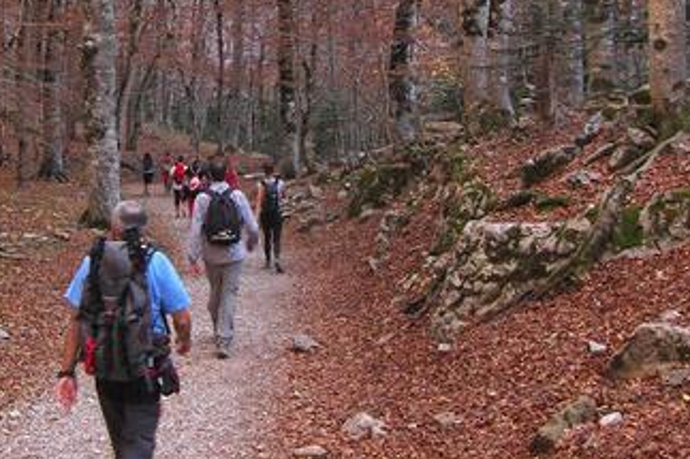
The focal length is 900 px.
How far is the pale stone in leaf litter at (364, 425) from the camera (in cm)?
677.7
